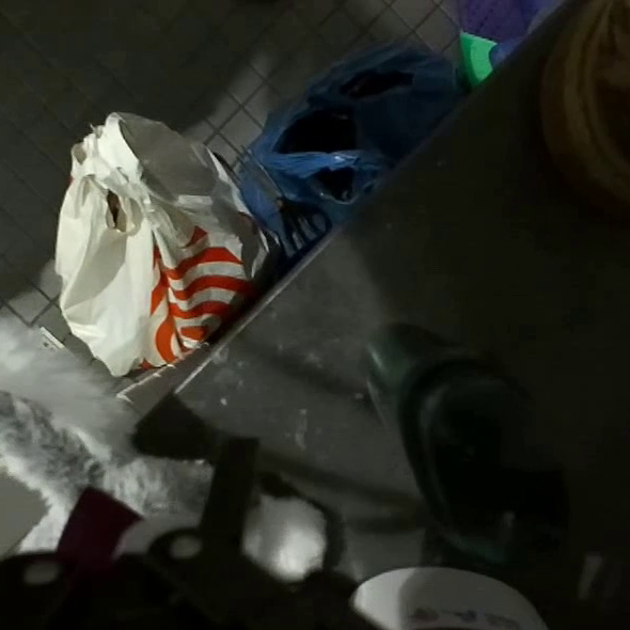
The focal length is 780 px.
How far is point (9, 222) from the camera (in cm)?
112.9
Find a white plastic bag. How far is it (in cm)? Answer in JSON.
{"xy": [162, 249], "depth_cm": 95.0}
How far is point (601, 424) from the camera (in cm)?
28.2
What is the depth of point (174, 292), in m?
1.027
